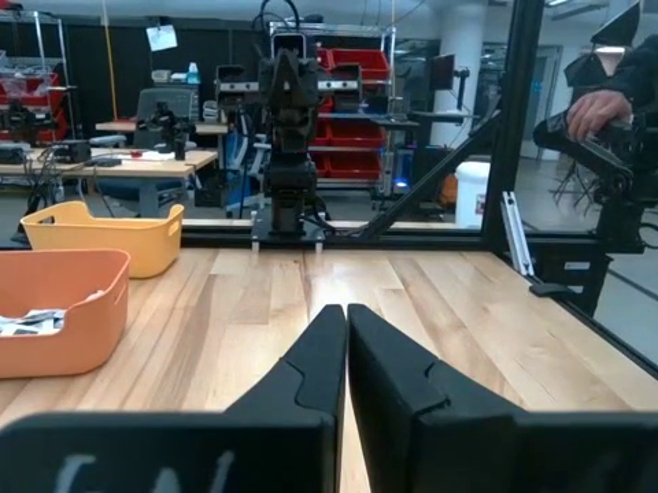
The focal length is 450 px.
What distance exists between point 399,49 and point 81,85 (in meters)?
3.103

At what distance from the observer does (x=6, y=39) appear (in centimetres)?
368.5

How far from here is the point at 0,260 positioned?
467 millimetres

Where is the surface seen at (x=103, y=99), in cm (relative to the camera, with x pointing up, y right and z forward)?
(143.1, -219.1, 419.9)

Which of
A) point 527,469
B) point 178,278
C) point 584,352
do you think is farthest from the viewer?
point 178,278

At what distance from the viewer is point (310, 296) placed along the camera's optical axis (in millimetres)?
586

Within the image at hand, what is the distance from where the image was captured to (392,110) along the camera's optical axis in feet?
13.855

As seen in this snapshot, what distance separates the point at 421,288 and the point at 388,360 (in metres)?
0.566

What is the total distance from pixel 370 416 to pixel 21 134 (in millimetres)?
2973

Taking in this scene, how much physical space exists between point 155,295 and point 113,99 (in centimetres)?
434.8

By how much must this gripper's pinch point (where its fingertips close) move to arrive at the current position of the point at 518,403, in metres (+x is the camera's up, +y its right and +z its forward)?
(-0.118, 0.162, 0.285)

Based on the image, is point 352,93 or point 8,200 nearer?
point 352,93

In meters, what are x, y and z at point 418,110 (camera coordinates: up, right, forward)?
(1.240, 0.812, 4.088)

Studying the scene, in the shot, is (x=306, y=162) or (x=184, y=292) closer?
(x=184, y=292)

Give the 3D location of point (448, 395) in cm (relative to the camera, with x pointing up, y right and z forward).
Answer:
(-2.1, 1.7, 6.4)

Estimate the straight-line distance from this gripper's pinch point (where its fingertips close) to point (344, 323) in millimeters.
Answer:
17

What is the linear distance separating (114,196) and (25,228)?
188.5 cm

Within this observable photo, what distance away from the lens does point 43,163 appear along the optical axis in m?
1.918

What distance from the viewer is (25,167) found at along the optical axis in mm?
1880

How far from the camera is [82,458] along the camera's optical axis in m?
0.033

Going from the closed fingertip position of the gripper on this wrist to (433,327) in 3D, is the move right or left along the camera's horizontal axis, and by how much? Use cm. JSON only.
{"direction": "right", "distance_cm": 11.6}

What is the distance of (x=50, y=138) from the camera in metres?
2.646

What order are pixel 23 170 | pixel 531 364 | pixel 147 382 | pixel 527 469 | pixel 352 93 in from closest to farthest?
pixel 527 469
pixel 147 382
pixel 531 364
pixel 352 93
pixel 23 170

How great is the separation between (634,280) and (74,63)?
4.911m

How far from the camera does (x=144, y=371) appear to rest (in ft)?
1.336

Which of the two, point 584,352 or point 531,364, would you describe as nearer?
point 531,364

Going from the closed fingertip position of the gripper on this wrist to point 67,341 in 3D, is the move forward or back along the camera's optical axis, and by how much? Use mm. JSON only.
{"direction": "forward", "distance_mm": 264}
